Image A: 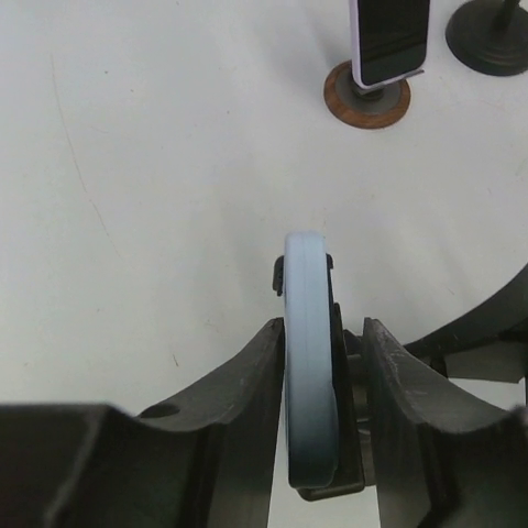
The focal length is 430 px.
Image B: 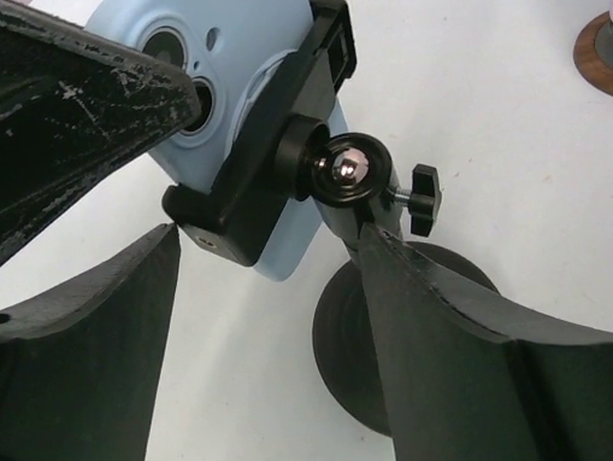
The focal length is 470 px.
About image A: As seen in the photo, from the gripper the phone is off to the right.
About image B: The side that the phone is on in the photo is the left.
